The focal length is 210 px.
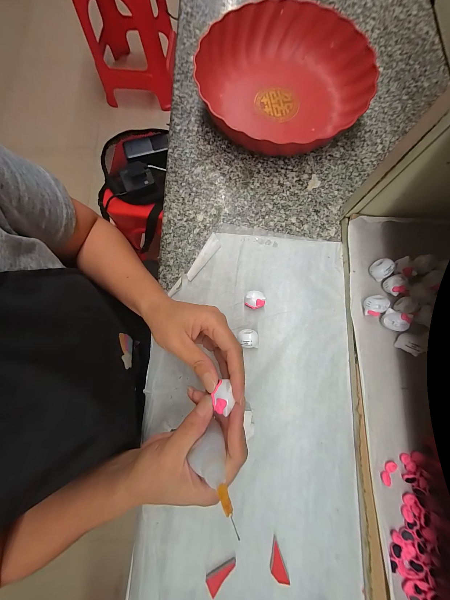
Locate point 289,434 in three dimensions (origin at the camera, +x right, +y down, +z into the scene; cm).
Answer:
(7.4, 15.3, 24.4)

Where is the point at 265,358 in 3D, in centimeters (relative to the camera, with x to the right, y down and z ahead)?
(4.9, 7.2, 25.9)

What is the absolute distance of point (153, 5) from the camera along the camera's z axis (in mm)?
1199

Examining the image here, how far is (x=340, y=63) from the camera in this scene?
1.072ft

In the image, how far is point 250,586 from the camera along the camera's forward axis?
21.7cm

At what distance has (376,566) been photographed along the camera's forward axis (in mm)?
208

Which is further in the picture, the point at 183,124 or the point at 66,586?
the point at 66,586

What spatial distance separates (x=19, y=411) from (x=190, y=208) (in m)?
0.277

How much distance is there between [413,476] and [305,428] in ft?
0.362

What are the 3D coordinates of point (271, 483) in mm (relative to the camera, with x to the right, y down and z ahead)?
(52, 203, 236)

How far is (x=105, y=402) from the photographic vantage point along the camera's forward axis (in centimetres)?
20.0

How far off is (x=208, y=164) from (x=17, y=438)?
36.5cm

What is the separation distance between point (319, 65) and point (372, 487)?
1.920 ft

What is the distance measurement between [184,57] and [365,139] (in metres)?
0.327

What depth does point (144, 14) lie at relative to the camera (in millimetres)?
1231

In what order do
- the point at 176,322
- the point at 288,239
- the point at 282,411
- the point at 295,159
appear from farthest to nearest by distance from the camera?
1. the point at 295,159
2. the point at 288,239
3. the point at 282,411
4. the point at 176,322

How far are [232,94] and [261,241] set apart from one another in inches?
10.19

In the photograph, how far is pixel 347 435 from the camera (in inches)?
9.53

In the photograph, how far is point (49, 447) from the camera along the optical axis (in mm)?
168

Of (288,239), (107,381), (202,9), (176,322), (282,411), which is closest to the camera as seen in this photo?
(176,322)

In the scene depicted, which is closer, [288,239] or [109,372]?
[109,372]

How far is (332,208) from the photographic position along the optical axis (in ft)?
0.987

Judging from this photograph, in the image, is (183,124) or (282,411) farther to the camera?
(183,124)
